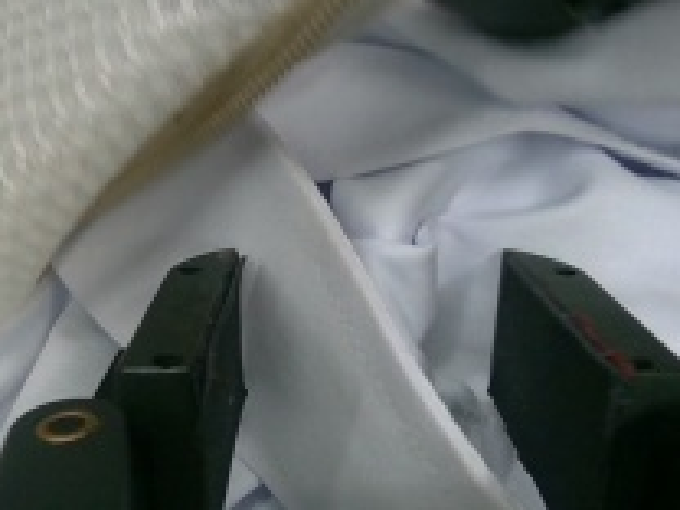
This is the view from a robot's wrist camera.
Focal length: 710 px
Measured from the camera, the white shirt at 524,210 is 6 in away.
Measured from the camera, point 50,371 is 6 in away.
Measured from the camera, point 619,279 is 6 in away.
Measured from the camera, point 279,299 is 4 in away.
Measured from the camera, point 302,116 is 6 in away.
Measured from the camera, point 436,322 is 6 in away.
